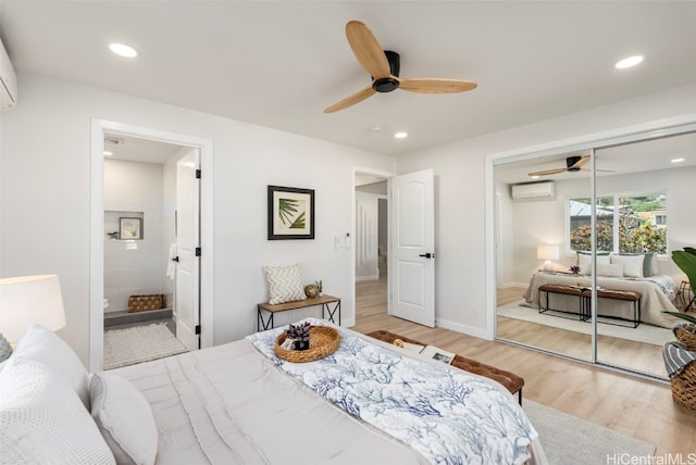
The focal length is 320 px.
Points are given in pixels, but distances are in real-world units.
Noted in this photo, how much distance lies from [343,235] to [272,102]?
6.50 feet

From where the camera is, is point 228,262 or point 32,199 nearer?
point 32,199

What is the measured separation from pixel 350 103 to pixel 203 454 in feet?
7.32

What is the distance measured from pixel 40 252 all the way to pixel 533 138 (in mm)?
4703

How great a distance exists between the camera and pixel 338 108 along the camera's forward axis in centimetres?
250

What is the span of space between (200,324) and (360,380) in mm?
2296

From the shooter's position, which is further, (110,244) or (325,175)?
(110,244)

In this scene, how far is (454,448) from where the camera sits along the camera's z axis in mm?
1135

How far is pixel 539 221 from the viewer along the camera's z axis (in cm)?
359

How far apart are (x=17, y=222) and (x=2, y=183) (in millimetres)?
295

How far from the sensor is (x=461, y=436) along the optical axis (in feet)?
3.91

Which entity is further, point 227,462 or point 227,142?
point 227,142

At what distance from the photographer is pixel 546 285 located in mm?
3596

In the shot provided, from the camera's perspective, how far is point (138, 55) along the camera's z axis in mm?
2215

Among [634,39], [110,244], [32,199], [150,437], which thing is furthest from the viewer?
[110,244]

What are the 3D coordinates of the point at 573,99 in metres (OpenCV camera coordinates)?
(2.05, -1.21, 2.90)

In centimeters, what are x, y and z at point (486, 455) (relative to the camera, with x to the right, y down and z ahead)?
(52, 84, 120)

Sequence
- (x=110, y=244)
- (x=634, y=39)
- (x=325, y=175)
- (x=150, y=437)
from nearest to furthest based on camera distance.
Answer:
(x=150, y=437) < (x=634, y=39) < (x=325, y=175) < (x=110, y=244)

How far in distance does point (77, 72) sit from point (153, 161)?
2923 millimetres

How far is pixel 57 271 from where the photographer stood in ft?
8.21

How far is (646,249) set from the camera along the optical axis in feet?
9.64

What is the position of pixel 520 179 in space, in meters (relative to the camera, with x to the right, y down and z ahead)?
(2.03, -0.62, 3.75)

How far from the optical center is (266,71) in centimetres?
243
